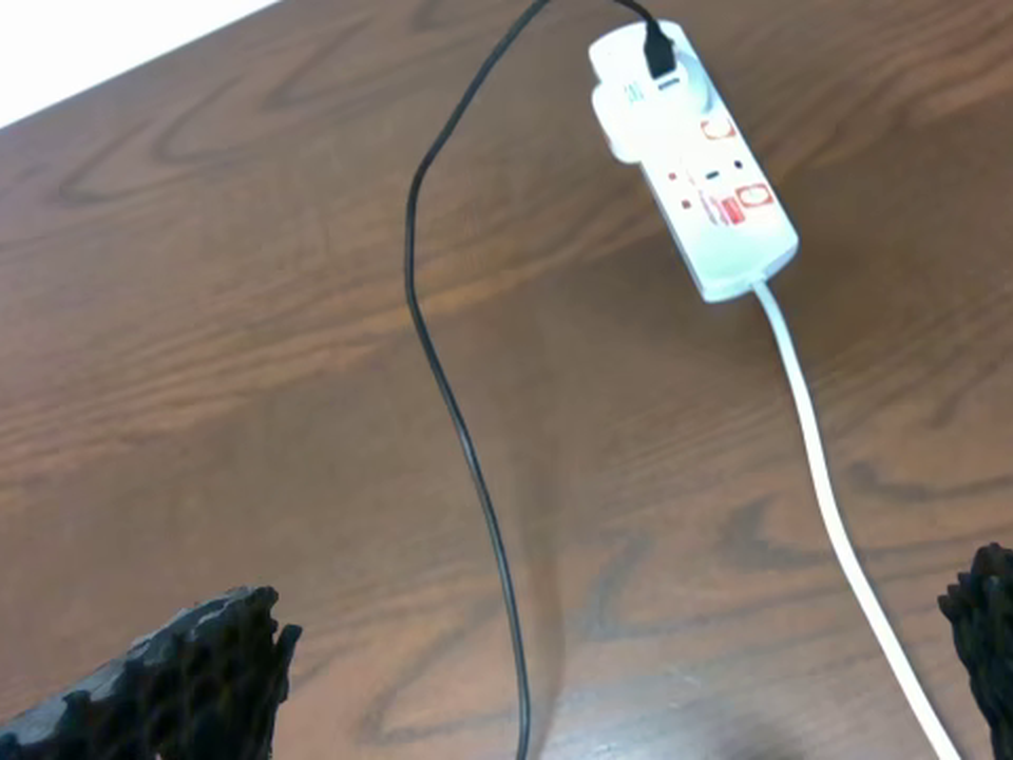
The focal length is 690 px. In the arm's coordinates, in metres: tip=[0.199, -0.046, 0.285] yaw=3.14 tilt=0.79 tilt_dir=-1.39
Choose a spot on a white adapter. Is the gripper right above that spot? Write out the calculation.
White adapter: at (667, 123)
Spot straight below the gripper: (695, 625)
Error right in the image ≈ -0.001 m
Error up in the image ≈ 0.284 m
Image right, in the arm's axes = (cos(yaw), sin(yaw)) = (cos(3.14), sin(3.14)) = (-1.000, 0.002)
Image up, in the arm's axes = (-sin(yaw), cos(yaw)) = (-0.002, -1.000)
Move = error right × image right + error up × image up = -0.001 × (-1.000, 0.002) + 0.284 × (-0.002, -1.000) = (0.000, -0.284) m
Goal = tip + move = (0.199, -0.046) + (0.000, -0.284) = (0.199, -0.330) m
Distance to move = √(0.000² + (-0.284)²) = 0.284 m
Lined up (within 0.02 m)? 0.284 ≥ 0.02, so no
